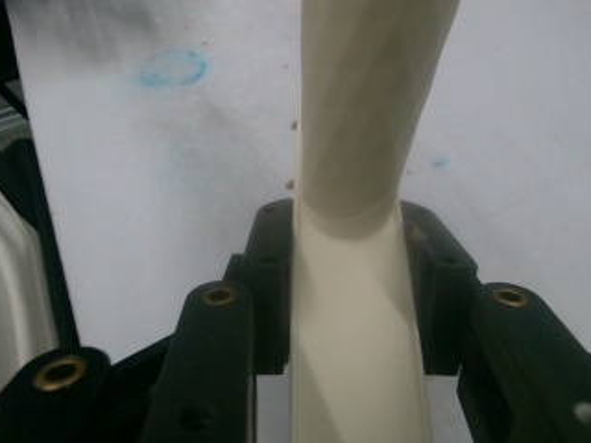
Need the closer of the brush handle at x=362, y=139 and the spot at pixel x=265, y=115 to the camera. I'd say the brush handle at x=362, y=139.
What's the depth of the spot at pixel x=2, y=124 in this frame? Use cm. 126.9 cm, roughly.
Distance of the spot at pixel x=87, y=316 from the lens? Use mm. About 207 mm from the camera.
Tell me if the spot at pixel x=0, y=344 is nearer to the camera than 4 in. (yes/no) no
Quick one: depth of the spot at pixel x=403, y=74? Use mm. 67 mm, roughly.
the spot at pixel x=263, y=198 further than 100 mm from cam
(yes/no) yes
